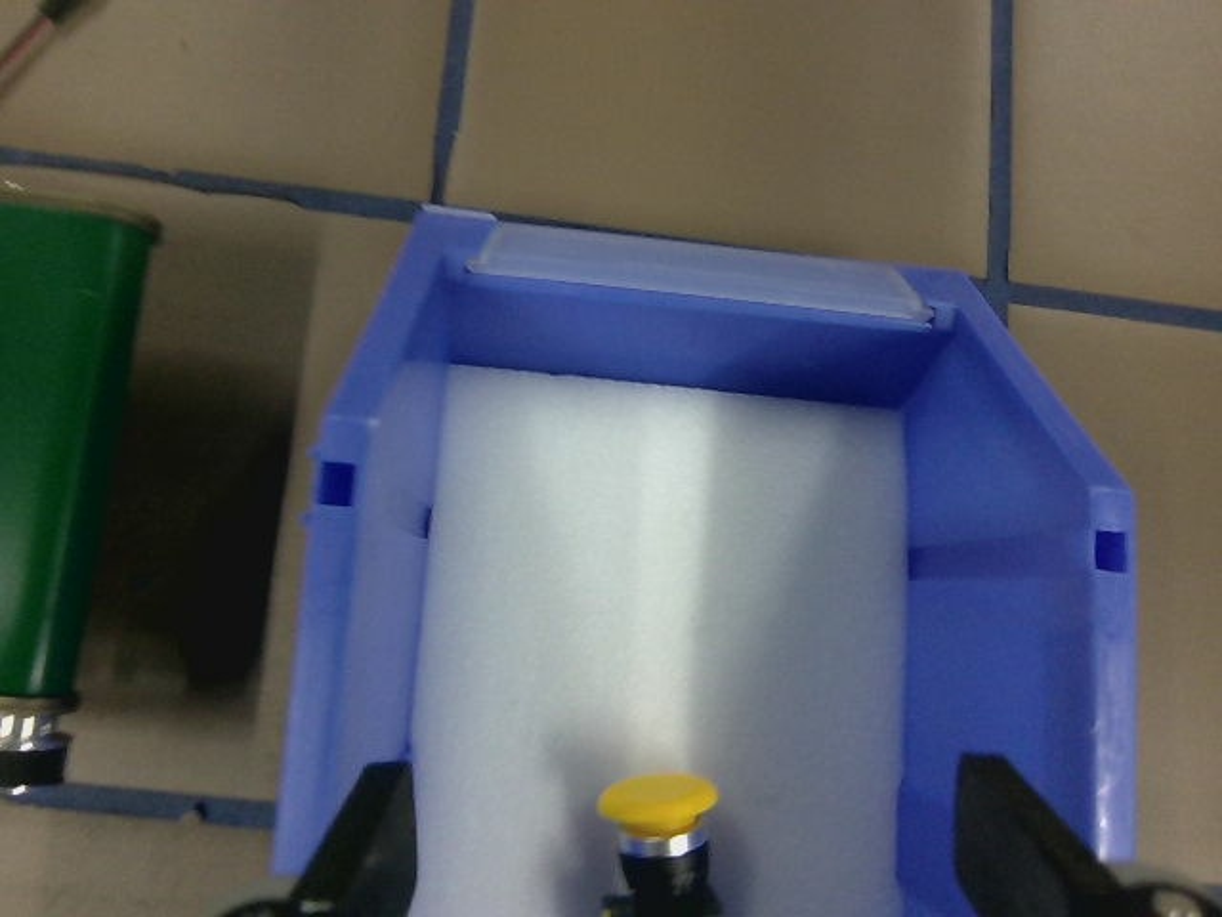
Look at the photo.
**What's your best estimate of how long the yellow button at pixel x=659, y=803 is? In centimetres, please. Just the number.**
3.7

